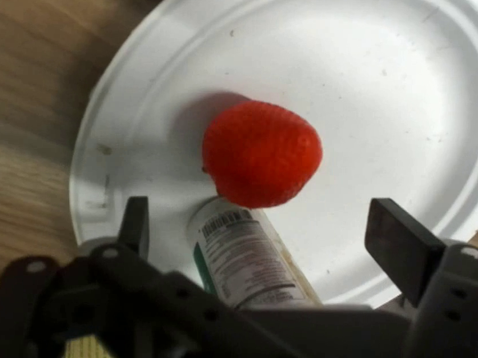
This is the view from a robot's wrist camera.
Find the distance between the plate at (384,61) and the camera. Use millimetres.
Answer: 185 mm
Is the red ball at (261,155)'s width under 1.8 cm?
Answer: no
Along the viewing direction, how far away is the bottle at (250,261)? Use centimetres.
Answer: 16.7 cm
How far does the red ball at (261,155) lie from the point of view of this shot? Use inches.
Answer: 5.9 in
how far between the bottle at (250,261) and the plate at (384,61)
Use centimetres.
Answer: 10.6 cm
